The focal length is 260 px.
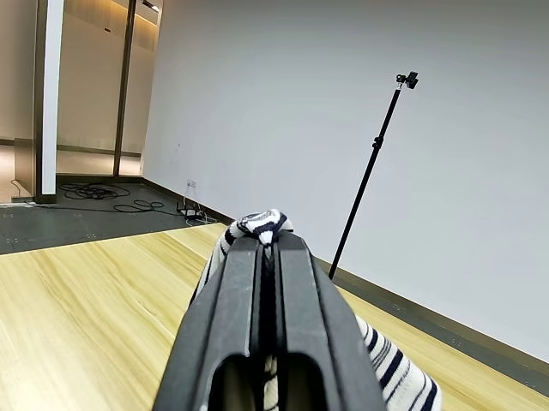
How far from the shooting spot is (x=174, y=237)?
2.922ft

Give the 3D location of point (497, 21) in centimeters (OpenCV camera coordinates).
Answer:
(128.5, -114.2, 144.9)

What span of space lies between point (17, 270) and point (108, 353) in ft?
1.066

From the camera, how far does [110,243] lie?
76.0cm

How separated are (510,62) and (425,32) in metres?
0.521

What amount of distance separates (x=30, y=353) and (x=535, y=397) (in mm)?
1050

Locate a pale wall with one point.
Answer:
(283, 103)

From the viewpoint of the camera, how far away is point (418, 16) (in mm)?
1657

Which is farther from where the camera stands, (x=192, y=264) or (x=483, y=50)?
(x=483, y=50)

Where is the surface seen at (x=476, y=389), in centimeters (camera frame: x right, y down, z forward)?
(45.7, 38.0, 57.9)

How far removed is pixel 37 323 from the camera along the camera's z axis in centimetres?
45.6

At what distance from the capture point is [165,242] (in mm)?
842

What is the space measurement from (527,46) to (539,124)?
0.440 metres

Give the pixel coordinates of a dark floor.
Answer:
[51,223]

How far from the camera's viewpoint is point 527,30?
1.384 m

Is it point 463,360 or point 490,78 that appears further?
point 490,78

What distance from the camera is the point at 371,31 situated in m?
1.810

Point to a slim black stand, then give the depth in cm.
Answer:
(369, 171), 80.5 cm

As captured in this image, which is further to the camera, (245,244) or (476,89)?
(476,89)

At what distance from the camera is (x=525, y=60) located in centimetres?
140.9
